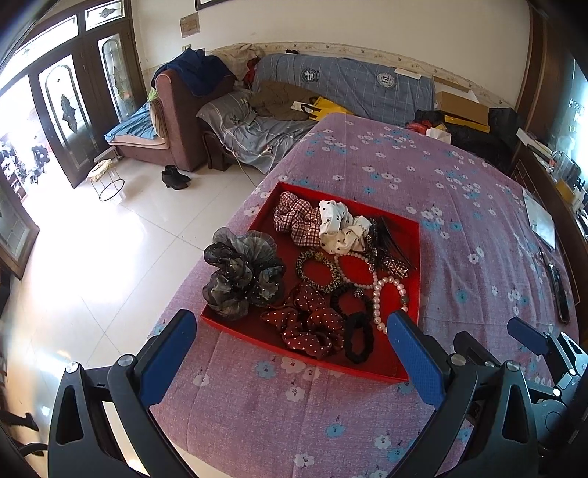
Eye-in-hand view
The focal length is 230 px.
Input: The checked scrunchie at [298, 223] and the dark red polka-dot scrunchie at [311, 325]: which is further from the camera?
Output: checked scrunchie
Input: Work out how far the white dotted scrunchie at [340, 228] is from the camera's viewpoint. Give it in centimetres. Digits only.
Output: 31.8
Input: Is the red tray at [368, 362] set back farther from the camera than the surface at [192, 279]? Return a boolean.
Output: False
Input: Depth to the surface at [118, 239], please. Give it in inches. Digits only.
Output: 53.1
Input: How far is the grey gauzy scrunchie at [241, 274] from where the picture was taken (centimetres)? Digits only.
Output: 22.3
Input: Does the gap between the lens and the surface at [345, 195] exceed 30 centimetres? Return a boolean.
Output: True
